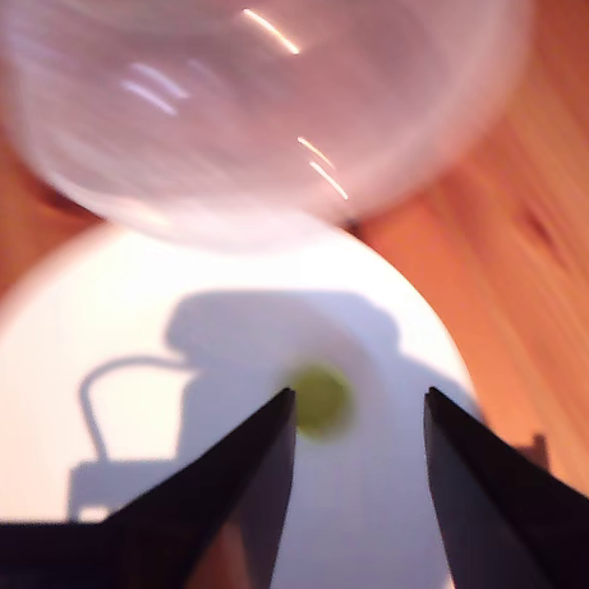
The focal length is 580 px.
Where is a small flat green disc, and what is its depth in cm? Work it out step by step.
Position in the image: (320, 401)
Opposite edges: (315, 364), (329, 435)
Size in the image = √((329 − 315)² + (435 − 364)²) = 72 px
True size ≈ 3.0 cm
Depth = focal length × true size / size in the image = 580 × 3.0 / 72 = 24.2 cm
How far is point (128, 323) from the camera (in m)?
0.249
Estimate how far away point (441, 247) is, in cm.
28.2
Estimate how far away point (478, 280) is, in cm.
27.7
